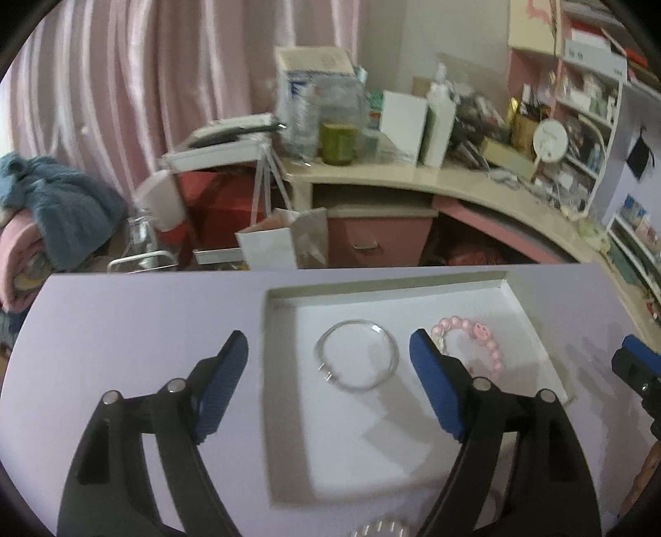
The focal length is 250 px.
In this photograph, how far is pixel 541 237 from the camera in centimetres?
51.7

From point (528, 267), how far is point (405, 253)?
0.41m

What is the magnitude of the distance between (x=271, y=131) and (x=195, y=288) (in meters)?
0.35

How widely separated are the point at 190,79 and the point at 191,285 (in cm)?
74.7

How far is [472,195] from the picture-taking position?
52.3 centimetres

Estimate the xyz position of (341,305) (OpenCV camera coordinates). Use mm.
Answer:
(12, 36, 251)

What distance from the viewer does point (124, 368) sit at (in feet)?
0.58

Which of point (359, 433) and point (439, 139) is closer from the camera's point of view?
point (359, 433)

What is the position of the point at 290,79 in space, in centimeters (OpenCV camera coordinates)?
(-9.3, -45.5, 47.9)

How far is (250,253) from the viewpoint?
513mm

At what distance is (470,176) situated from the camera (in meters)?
0.61

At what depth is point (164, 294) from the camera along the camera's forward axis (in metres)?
0.25

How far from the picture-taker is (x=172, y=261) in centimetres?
57.5

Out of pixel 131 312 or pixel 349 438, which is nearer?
pixel 349 438

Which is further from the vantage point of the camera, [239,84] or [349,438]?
[239,84]

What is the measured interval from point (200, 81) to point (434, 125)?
0.72 m

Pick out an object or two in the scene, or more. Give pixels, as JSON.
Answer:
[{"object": "thin silver bangle", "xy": [357, 355]}]

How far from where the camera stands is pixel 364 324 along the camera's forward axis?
9.29 inches
